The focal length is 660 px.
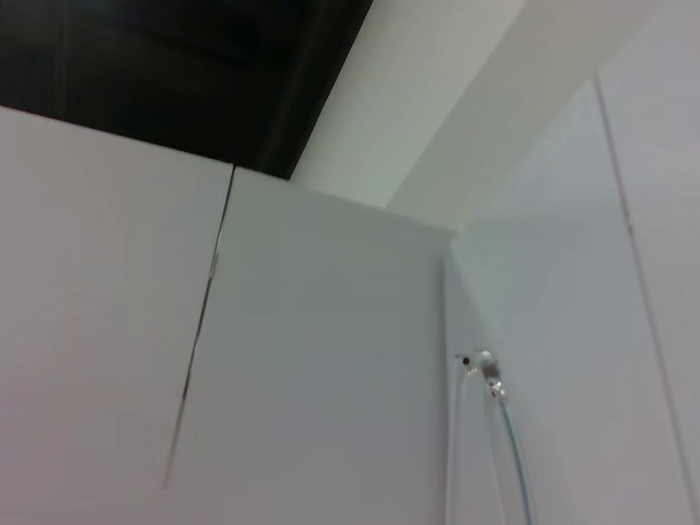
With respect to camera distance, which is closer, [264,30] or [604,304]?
[604,304]

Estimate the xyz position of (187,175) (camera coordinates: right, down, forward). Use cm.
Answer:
(-24.5, -12.8, 95.8)

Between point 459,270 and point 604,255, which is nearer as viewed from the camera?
point 604,255

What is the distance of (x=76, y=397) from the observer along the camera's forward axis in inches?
31.41

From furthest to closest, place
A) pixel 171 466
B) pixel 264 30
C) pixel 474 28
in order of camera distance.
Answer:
pixel 264 30
pixel 474 28
pixel 171 466

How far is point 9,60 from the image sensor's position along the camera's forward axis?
2583mm

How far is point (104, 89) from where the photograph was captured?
2699 millimetres

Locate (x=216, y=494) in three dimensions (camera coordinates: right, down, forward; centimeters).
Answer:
(-16.7, 27.3, 79.0)

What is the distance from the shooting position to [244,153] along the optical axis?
2916mm

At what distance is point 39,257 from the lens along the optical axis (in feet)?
2.800

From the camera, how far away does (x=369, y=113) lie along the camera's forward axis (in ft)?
5.800

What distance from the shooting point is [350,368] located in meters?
0.902

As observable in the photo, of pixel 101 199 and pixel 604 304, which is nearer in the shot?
pixel 604 304

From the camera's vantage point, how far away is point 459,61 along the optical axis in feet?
4.143

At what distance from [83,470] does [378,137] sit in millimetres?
1094

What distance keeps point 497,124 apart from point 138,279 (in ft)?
1.966

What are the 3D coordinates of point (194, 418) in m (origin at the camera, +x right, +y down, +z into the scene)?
(-0.201, 0.190, 0.819)

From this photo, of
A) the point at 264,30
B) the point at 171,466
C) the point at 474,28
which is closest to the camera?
the point at 171,466

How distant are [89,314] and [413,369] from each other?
0.434 m

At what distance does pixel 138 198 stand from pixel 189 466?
37.0 centimetres

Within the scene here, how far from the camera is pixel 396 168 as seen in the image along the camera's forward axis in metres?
1.475

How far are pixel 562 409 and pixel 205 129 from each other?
2444mm

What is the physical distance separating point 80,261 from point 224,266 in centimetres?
18.3
